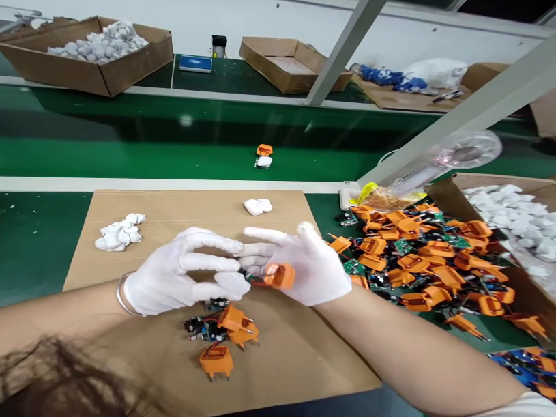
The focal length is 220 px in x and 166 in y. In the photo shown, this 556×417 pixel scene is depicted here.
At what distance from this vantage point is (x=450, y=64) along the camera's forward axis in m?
1.00

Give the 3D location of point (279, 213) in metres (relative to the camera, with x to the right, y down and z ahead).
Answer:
(0.000, 0.011, 0.403)

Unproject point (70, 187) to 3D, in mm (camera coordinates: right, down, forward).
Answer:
(-350, -48, 301)

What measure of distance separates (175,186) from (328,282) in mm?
307

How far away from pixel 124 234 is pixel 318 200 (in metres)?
0.36

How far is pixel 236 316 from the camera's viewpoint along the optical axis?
9.43 inches

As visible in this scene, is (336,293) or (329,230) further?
(329,230)

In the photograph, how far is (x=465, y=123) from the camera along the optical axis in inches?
14.16

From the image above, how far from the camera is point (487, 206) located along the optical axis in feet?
1.83

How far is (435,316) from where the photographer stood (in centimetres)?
38.2

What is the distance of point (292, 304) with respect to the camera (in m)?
0.31

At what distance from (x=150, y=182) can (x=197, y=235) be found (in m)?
0.23

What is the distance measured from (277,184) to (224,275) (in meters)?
0.29

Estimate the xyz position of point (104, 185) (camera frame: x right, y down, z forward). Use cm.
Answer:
(-29.8, -5.4, 32.1)

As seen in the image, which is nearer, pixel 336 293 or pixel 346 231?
pixel 336 293

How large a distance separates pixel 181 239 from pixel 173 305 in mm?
86

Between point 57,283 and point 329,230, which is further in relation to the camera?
point 329,230

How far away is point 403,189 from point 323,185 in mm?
134

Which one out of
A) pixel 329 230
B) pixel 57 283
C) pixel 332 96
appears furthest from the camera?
pixel 332 96

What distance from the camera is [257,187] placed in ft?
1.39

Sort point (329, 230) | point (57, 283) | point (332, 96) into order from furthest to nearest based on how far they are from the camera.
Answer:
1. point (332, 96)
2. point (329, 230)
3. point (57, 283)

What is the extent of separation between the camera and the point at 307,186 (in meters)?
0.47

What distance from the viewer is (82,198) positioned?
0.30 m
